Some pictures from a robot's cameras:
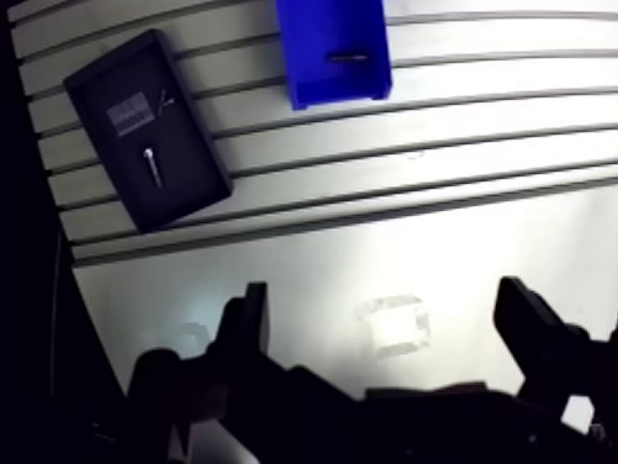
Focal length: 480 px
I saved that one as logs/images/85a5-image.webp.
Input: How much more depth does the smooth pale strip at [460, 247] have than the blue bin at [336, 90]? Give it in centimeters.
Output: Close to 9.3 cm.
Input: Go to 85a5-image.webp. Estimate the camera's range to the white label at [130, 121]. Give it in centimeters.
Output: The depth is 51.4 cm.
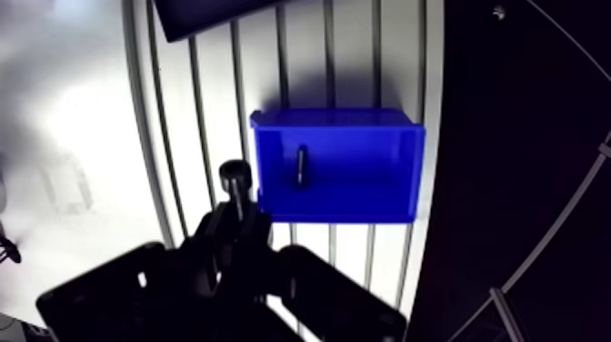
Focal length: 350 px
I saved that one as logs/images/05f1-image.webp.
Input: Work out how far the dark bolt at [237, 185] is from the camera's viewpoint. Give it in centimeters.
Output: Approximately 16.0 cm.
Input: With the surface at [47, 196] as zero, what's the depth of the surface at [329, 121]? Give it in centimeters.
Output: Depth difference is -11.8 cm.
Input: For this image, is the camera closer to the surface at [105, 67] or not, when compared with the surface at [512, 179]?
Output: Yes
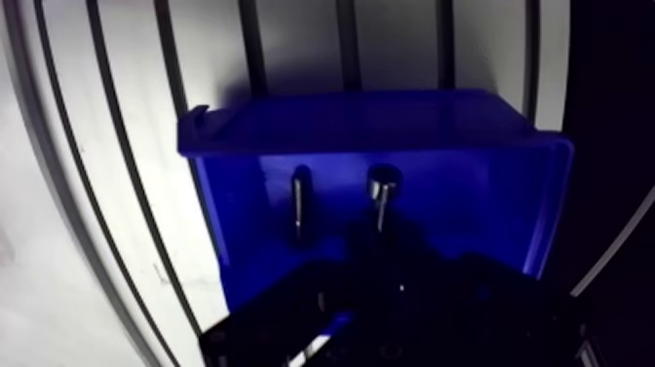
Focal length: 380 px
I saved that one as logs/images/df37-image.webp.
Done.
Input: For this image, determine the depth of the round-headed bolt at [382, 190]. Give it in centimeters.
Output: Maybe 16.6 cm.
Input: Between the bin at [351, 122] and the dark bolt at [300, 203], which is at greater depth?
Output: I think the dark bolt.
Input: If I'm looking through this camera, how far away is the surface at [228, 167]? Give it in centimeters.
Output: The surface at [228, 167] sits about 19.5 cm away.
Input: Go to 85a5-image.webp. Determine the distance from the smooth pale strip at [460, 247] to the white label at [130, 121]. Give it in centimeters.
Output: Approximately 43.4 cm.
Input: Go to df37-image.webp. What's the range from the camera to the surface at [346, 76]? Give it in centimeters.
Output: Estimated at 19.4 cm.
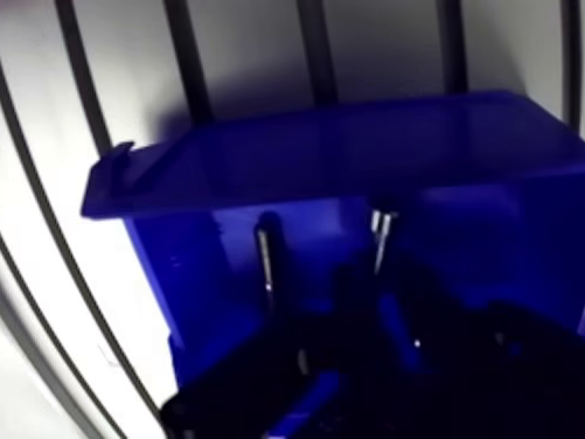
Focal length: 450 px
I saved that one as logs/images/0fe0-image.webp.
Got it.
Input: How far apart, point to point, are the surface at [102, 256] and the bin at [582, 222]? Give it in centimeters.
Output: It's about 21.5 cm.
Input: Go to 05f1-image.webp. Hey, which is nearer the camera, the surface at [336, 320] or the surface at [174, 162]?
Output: Looks like the surface at [336, 320].
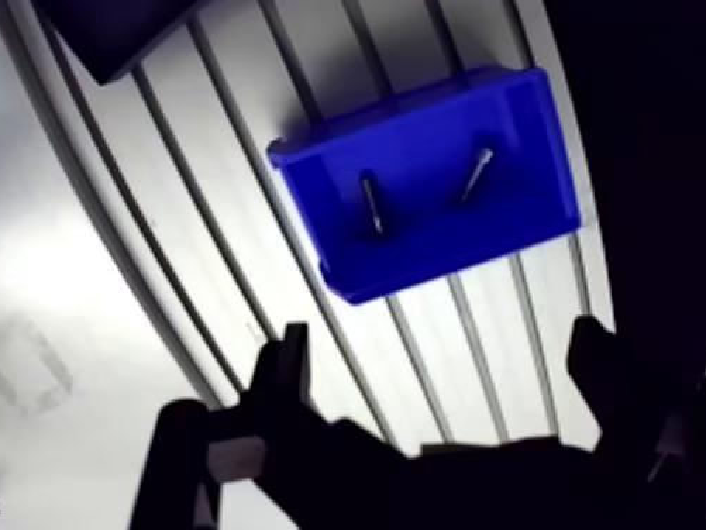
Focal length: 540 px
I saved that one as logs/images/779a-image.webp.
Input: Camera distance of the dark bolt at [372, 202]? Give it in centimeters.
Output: Roughly 36.9 cm from the viewpoint.
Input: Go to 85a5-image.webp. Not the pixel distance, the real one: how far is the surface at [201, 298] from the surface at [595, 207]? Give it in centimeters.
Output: Approximately 54.9 cm.
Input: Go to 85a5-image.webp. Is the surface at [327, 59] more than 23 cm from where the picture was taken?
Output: Yes
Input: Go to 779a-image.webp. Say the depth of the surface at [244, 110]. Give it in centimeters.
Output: The depth is 34.9 cm.
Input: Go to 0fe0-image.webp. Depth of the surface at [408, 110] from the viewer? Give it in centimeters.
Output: It's about 14.6 cm away.
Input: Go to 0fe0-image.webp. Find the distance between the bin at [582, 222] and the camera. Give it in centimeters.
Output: I'd say 11.6 cm.
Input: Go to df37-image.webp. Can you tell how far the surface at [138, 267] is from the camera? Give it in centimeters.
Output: Maybe 28.0 cm.
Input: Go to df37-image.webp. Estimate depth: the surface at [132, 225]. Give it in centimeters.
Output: Close to 25.8 cm.
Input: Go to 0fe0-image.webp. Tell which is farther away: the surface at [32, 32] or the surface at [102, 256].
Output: I'd go with the surface at [102, 256].
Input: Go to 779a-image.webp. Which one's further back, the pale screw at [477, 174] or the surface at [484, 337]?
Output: The surface at [484, 337] is the farther one.
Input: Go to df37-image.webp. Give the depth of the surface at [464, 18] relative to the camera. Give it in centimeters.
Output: Maybe 16.5 cm.
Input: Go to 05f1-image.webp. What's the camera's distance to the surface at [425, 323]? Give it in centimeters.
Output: It's about 179.9 cm away.
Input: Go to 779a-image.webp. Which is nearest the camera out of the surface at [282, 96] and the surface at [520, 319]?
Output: The surface at [282, 96], I think.
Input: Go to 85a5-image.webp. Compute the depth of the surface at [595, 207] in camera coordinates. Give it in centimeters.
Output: Close to 56.9 cm.
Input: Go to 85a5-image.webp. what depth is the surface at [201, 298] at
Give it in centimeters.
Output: The surface at [201, 298] sits about 60.0 cm away.
